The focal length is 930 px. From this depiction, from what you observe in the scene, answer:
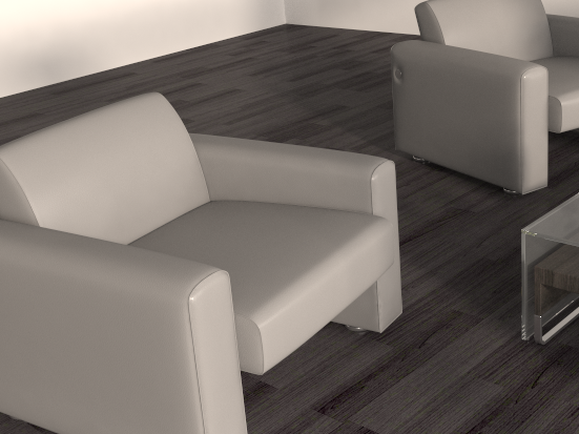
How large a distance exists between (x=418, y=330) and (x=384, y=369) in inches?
9.3

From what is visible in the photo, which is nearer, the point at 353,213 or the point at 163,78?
the point at 353,213

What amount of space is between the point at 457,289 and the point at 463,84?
108 centimetres

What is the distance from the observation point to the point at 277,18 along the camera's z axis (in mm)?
7842

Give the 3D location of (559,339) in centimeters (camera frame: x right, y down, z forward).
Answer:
(77, 35, 267)

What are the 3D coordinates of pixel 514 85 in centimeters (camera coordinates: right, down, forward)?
(86, -50, 351)

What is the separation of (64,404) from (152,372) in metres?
0.36

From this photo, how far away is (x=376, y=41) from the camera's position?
271 inches

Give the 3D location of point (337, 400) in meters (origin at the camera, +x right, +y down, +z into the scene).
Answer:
(0.13, 0.48, 2.48)

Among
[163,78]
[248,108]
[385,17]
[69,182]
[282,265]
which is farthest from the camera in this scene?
[385,17]

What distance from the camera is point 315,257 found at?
7.63ft

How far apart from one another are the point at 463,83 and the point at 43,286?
2.14 metres

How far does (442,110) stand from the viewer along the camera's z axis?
3.91 m

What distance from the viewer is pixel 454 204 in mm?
3708

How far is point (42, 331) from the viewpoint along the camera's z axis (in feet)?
7.40

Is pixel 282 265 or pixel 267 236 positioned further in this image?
pixel 267 236

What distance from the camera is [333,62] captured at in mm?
6327

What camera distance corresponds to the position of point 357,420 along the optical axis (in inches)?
94.2

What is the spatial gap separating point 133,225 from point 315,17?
17.5 ft

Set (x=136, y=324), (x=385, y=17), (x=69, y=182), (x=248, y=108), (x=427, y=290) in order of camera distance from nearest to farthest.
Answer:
1. (x=136, y=324)
2. (x=69, y=182)
3. (x=427, y=290)
4. (x=248, y=108)
5. (x=385, y=17)

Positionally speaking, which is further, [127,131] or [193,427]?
[127,131]

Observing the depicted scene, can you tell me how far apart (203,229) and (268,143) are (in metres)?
0.39

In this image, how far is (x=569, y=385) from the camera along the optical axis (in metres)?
2.46
